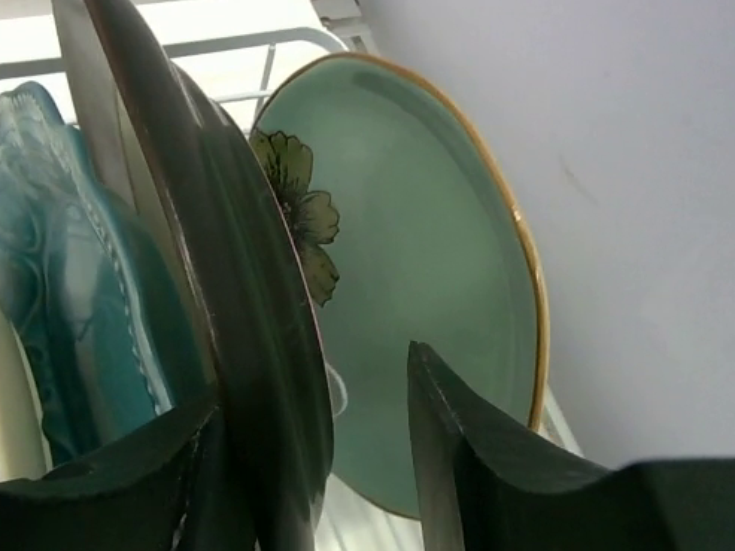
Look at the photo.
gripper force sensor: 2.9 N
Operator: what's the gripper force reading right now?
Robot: the gripper force sensor reads 2.9 N.
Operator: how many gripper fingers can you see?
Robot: two
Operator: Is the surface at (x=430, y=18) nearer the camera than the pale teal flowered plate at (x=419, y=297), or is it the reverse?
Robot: the pale teal flowered plate at (x=419, y=297)
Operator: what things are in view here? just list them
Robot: several plates, a white wire rack, gripper fingers, a pale wall or panel
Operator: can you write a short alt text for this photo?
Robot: a gripper reaches around a dark glossy plate standing among other dishes in a white wire rack.
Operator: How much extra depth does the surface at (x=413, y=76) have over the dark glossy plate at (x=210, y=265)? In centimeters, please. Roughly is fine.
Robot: 10 cm
